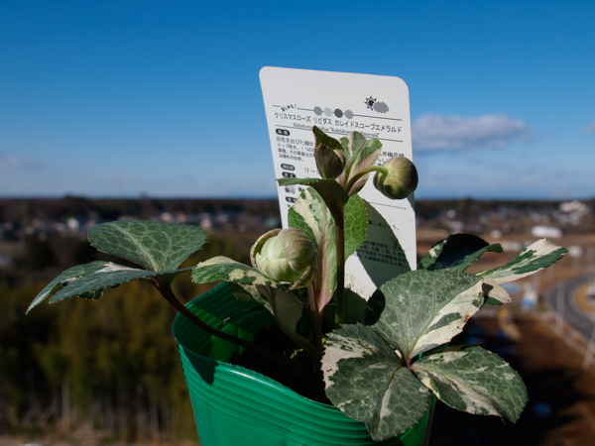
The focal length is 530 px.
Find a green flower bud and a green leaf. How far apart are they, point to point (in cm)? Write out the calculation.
Green flower bud: at (286, 257), depth ≈ 19.5 cm
Green leaf: at (106, 280), depth ≈ 18.6 cm
Difference across the image ≈ 6.3 cm
Depth difference = 19.5 - 18.6 = 0.9 cm
Straight-line distance = √(difference across the image² + depth difference²) = √(6.3² + 0.9²) = 6.4 cm
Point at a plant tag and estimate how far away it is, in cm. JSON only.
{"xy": [339, 120], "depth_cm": 24.5}
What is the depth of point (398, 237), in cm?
24.9
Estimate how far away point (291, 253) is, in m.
0.193
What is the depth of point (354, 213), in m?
0.237
